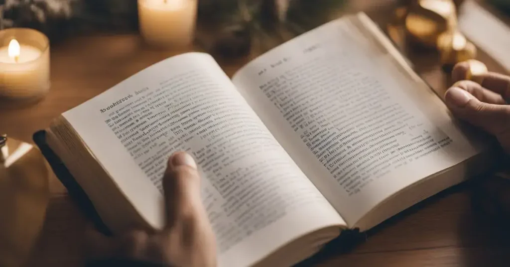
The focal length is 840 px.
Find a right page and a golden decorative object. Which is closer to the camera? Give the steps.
Right page: at (353, 114), depth ~ 64.8 cm
Golden decorative object: at (454, 49), depth ~ 72.3 cm
Compare the depths: 64.8 < 72.3
Answer: right page
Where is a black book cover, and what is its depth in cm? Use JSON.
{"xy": [69, 183], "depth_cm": 61.4}
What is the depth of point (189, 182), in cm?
56.7
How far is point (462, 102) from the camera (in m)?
0.64
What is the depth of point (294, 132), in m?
0.64
